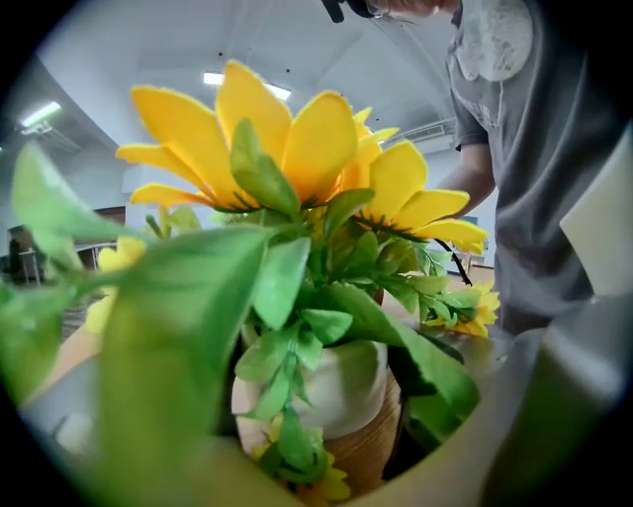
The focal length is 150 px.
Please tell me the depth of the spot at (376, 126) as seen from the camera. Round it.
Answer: 2.8 m.
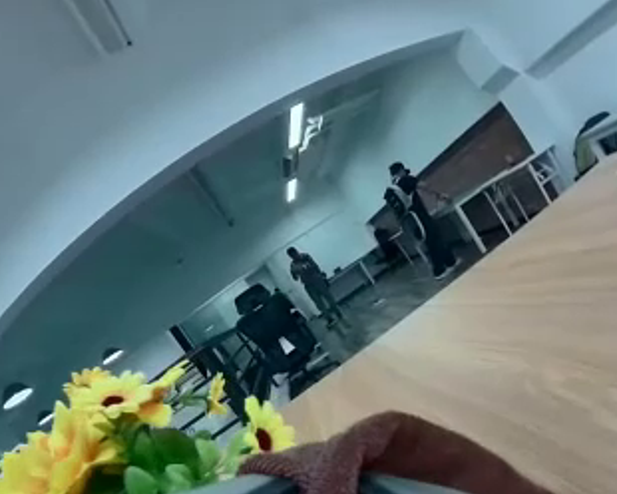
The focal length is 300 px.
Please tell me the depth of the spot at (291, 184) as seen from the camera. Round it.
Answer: 5.6 m.
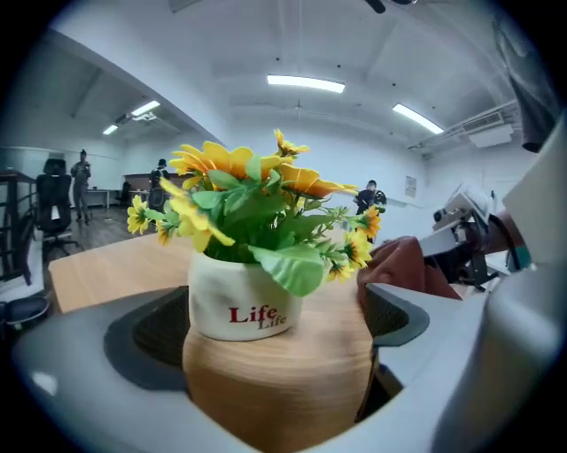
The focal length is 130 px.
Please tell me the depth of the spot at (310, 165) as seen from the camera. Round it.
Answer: 3.1 m.
